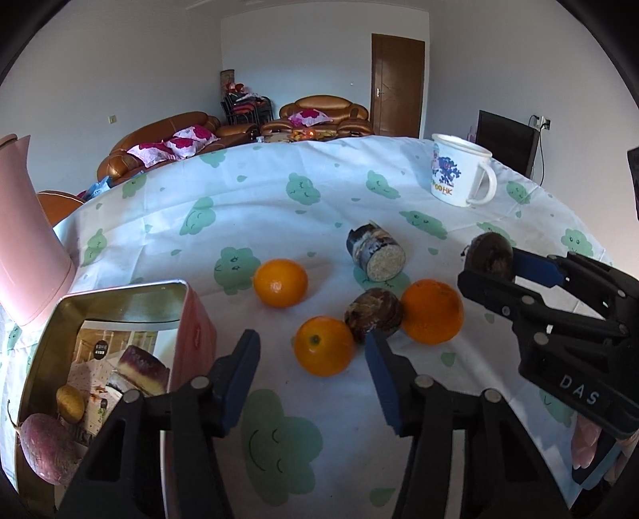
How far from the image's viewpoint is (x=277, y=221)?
0.268 meters

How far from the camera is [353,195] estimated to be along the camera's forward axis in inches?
12.76

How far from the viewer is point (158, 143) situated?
1.862 m

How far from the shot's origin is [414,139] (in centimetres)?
39.4

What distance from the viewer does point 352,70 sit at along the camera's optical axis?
112.52 inches

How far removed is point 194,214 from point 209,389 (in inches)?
10.60

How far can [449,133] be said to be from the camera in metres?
2.477

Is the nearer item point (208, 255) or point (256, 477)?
point (256, 477)

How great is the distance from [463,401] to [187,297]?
0.141 metres

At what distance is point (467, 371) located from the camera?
13.2 centimetres

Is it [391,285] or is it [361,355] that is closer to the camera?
[361,355]

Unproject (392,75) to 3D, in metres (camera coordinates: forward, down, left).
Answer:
(2.817, -3.182, -1.289)

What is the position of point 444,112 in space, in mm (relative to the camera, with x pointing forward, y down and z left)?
(2506, -2256, -1845)

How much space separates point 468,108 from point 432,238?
9.674ft

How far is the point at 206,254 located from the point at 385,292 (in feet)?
0.582

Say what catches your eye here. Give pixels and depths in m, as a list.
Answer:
- shrivelled dark fruit (374, 315): 0.141 m
- open tin (120, 296): 0.137 m

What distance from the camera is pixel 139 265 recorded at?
0.220 metres

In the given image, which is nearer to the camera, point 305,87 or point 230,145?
point 230,145
